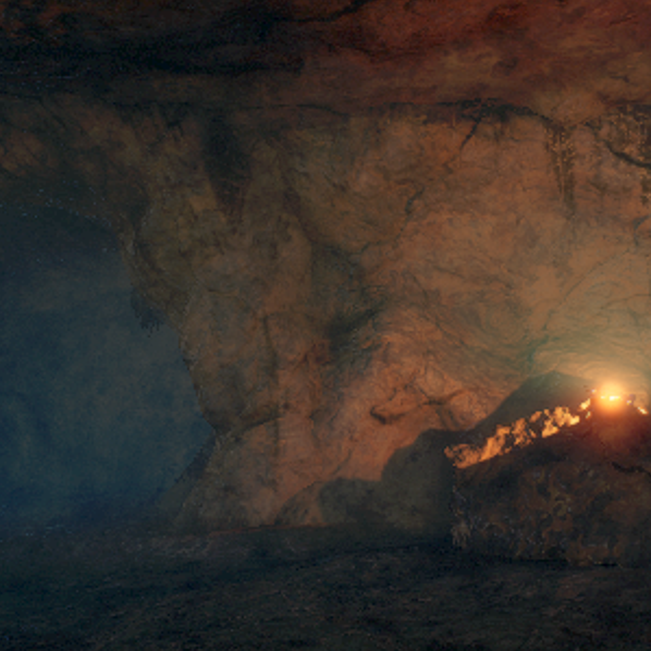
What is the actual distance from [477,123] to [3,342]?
39.1 feet

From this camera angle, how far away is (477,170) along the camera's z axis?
9.21 m

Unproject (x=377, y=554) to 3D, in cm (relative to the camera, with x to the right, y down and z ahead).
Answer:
(53, 212, 663)

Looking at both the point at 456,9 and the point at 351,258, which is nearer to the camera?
the point at 456,9

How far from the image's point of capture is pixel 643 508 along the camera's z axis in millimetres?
5713

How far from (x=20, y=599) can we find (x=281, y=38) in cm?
604

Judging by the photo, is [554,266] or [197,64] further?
[554,266]

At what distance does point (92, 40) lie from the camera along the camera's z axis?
603 cm

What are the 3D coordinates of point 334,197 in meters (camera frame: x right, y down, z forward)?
(0.17, -1.77, 9.50)

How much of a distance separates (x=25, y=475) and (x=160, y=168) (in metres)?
10.8

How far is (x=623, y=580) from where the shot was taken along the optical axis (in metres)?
5.14

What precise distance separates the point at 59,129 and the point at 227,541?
516 centimetres

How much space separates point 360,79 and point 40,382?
12302mm

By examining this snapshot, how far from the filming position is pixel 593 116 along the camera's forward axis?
8.59 meters

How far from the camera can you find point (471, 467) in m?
7.71

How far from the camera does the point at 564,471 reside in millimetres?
6366

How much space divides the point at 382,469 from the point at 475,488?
2.56m

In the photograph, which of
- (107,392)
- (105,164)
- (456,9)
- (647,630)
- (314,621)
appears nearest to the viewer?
(647,630)

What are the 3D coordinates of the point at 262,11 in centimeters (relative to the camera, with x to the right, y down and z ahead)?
(-53, -284, 627)

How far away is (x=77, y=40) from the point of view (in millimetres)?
6015

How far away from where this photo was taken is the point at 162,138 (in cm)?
844

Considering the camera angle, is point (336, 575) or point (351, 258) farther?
point (351, 258)

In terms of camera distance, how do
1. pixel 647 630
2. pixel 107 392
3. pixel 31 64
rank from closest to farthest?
pixel 647 630 → pixel 31 64 → pixel 107 392
